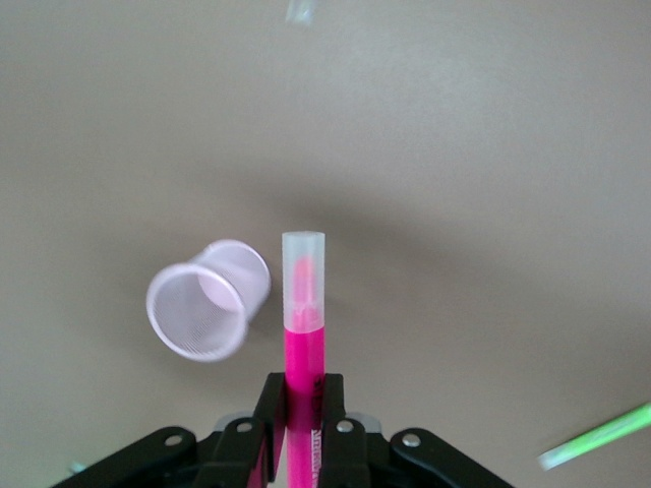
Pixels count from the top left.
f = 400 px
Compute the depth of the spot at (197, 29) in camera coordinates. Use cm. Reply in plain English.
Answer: I'd say 36.7cm.
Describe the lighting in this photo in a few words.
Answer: Dim and soft, with blurry shadows.
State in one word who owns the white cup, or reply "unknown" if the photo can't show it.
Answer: Unknown
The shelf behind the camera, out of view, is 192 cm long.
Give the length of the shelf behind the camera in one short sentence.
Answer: The shelf is 192 cm long.
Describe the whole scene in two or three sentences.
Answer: A black gripper holds a bright pink marker with a translucent cap upright over a plain greyish-beige surface. A white mesh-bottomed cup lies on its side to the left, and part of a bright green marker-like object shows at the right edge. A small pale piece of something is visible at the top.
